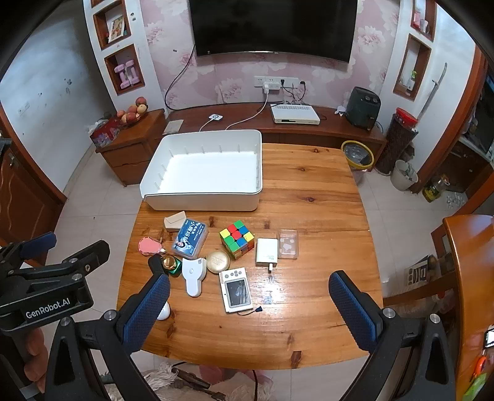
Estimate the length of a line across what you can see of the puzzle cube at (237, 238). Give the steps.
Real size ≈ 5.7 cm
Edges: (225, 247), (249, 231)
Size in the image = sqrt((249 - 225)^2 + (247 - 231)^2) = 29 px
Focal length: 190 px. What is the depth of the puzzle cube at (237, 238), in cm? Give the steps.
Depth = focal length * real size / size in the image = 190 * 5.7 / 29 = 37.3 cm
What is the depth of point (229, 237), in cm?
37.4
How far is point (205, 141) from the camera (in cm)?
53.3
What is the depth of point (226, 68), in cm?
101.0
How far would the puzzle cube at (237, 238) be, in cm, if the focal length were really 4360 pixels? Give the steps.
Depth = focal length * real size / size in the image = 4360 * 5.7 / 29 = 857.0 cm
